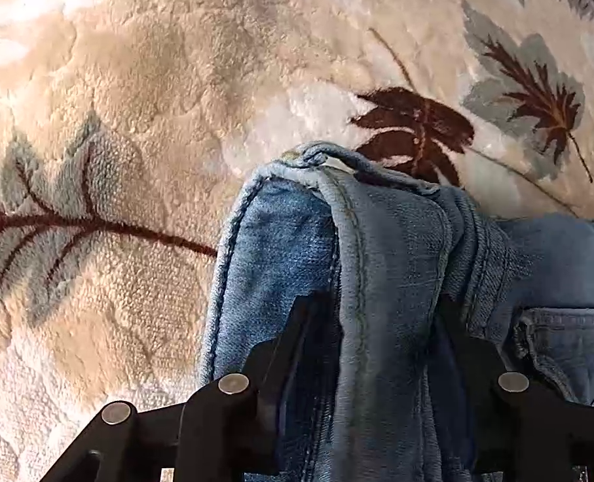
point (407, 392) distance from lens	10.6 centimeters
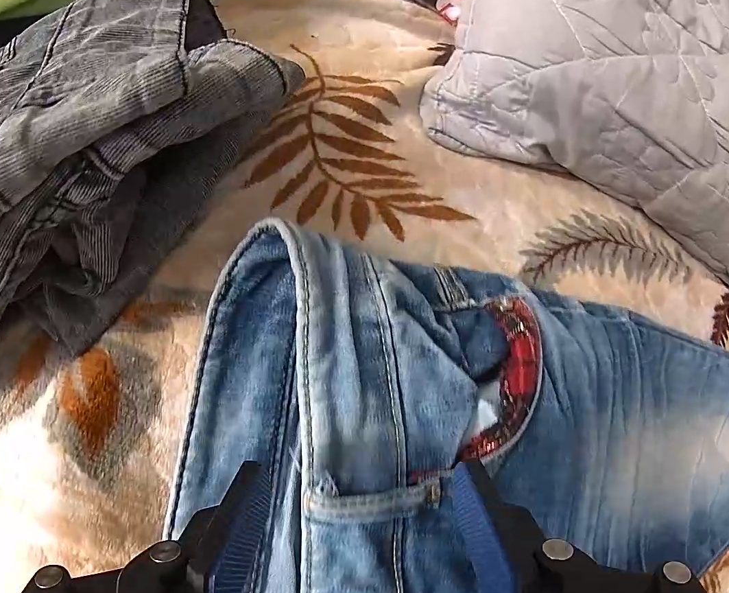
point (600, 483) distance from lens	20.0 centimeters
